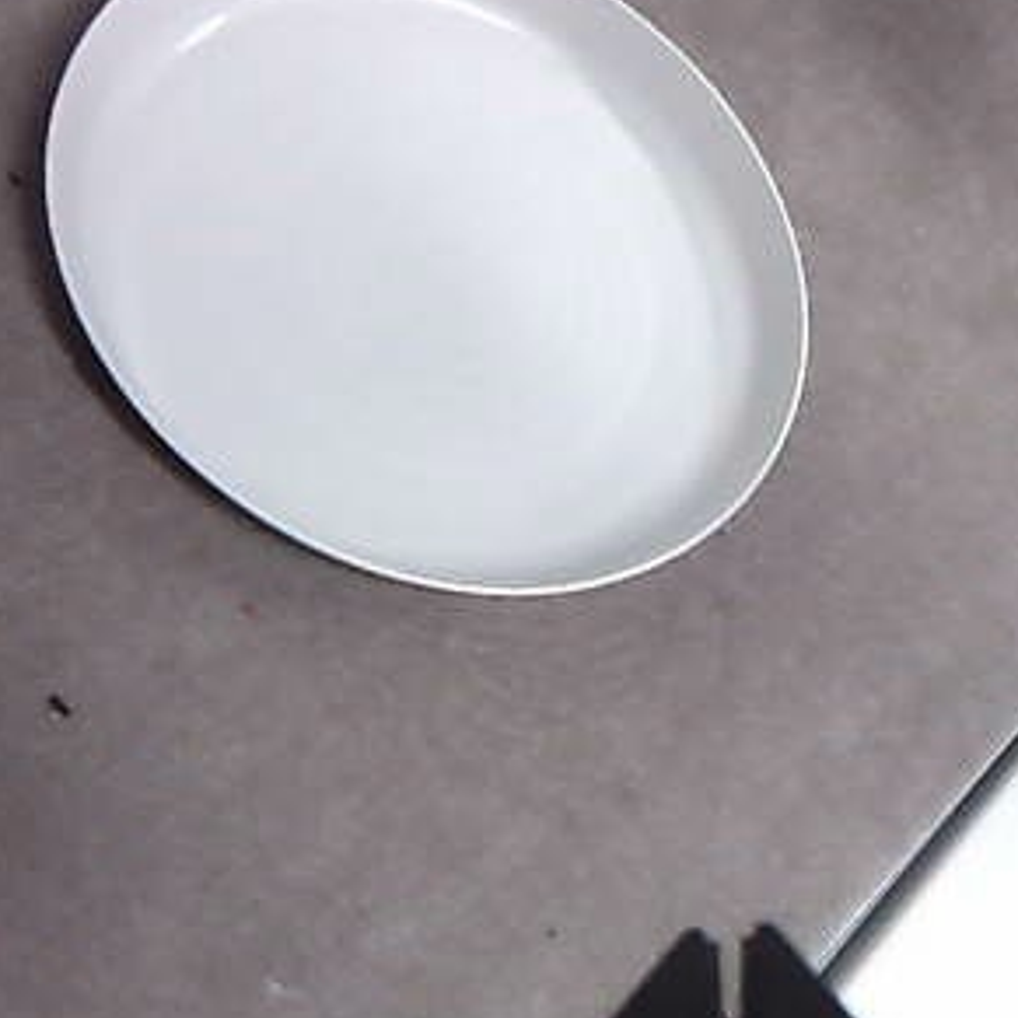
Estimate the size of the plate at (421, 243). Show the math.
Actual span ≈ 18.6 cm
Edges: (106, 10), (750, 493)
Span in the image = √((750 − 106)² + (493 − 10)²) = 805 px
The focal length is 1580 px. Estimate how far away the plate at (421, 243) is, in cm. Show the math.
Distance = focal length × actual span / span in the image = 1580 × 18.6 / 805 = 36.5 cm
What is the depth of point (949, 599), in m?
0.435
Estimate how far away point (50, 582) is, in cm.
33.1
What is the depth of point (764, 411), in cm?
41.3
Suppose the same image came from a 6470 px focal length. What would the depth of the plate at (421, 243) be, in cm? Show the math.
Distance = focal length × actual span / span in the image = 6470 × 18.6 / 805 = 149.5 cm
